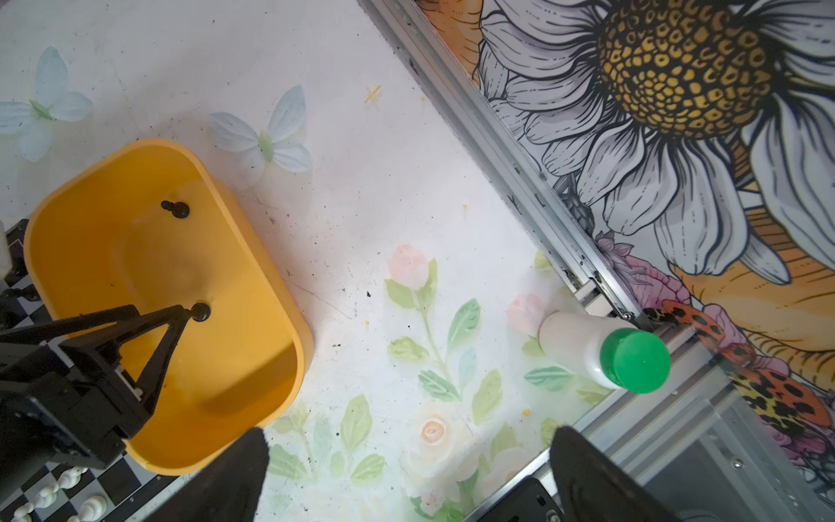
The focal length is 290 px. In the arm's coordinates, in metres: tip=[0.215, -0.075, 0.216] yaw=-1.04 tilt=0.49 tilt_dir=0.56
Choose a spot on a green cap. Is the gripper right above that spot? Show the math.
Green cap: at (633, 352)
Where the gripper would land: (409, 332)
Gap right in the picture ≈ 0.153 m
Gap up in the picture ≈ 0.004 m
Picture right, in the arm's axes = (cos(yaw), sin(yaw)) = (cos(-1.04), sin(-1.04)) = (0.506, -0.862)
Picture up, in the arm's axes = (-sin(yaw), cos(yaw)) = (0.862, 0.506)
Move = gap right × picture right + gap up × picture up = 0.153 × (0.506, -0.862) + 0.004 × (0.862, 0.506) = (0.081, -0.130) m
Goal = tip + move = (0.215, -0.075) + (0.081, -0.130) = (0.296, -0.205) m
Length of the move = √(0.081² + (-0.130)²) = 0.153 m
Lined up (within 0.02 m)? 0.153 ≥ 0.02, so no
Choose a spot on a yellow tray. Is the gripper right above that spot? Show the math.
Yellow tray: at (111, 252)
Where the gripper would land: (409, 332)
Gap right in the picture ≈ -0.304 m
Gap up in the picture ≈ 0.079 m
Picture right, in the arm's axes = (cos(yaw), sin(yaw)) = (cos(-1.04), sin(-1.04)) = (0.506, -0.862)
Picture up, in the arm's axes = (-sin(yaw), cos(yaw)) = (0.862, 0.506)
Move = gap right × picture right + gap up × picture up = -0.304 × (0.506, -0.862) + 0.079 × (0.862, 0.506) = (-0.086, 0.302) m
Goal = tip + move = (0.215, -0.075) + (-0.086, 0.302) = (0.129, 0.227) m
Length of the move = √((-0.086)² + 0.302²) = 0.314 m
Lined up (within 0.02 m)? 0.314 ≥ 0.02, so no
